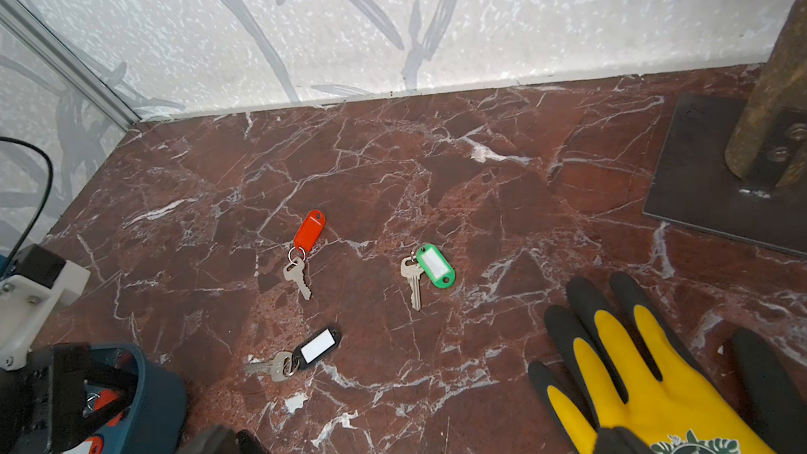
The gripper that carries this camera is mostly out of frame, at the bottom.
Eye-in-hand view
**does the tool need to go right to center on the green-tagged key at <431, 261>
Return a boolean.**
True

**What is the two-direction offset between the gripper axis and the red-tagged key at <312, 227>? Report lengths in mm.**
Left 115 millimeters, down 99 millimeters

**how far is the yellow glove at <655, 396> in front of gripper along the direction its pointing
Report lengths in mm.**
102 millimeters

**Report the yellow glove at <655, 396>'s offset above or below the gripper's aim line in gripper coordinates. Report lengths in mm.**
Down 103 millimeters

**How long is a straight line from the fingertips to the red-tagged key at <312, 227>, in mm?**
344 millimeters

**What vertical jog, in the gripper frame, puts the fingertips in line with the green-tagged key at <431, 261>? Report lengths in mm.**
Down 100 millimeters

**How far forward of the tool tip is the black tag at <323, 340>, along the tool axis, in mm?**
202 millimeters

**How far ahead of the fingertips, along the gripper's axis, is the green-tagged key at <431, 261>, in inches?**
9.6 inches

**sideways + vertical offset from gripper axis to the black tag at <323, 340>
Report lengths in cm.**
Left 8.5 centimeters, down 15.4 centimeters

